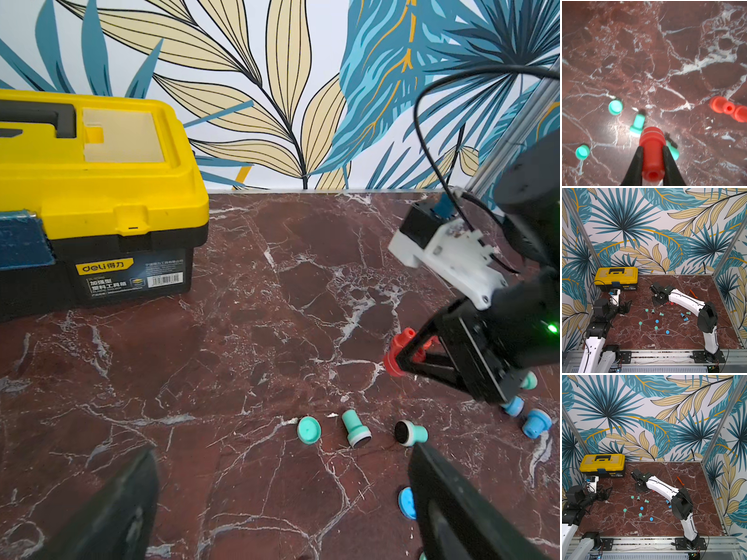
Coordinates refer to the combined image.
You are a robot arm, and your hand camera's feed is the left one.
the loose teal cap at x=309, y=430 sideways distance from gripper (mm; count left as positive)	-28
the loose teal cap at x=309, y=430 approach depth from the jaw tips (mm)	185
